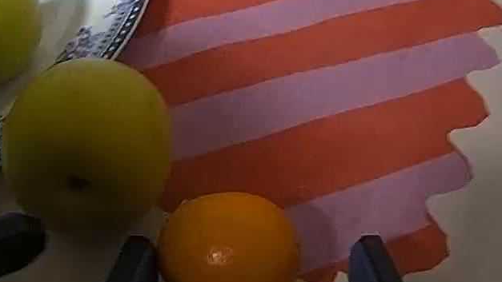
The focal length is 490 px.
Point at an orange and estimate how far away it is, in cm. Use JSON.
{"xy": [228, 251], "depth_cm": 11.0}
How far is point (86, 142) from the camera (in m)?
0.113
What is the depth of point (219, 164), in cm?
15.3
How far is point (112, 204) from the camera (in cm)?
11.9
